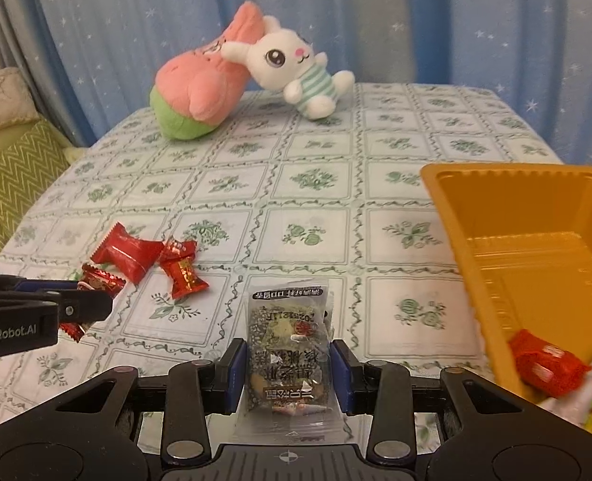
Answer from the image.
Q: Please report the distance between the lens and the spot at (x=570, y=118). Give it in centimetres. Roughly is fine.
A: 59 cm
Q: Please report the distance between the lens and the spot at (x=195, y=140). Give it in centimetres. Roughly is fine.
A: 53 cm
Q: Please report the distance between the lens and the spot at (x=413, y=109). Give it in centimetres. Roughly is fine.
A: 53 cm
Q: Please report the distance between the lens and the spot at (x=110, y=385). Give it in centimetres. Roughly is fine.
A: 8 cm
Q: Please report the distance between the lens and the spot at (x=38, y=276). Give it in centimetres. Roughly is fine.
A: 34 cm
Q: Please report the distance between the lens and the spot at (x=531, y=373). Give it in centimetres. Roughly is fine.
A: 18 cm
